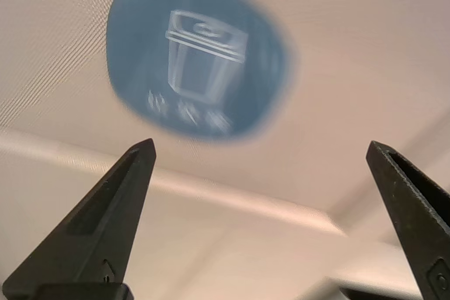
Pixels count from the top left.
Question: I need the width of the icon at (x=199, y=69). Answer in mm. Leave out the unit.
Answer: 40

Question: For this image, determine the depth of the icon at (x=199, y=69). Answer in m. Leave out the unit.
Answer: 0.154

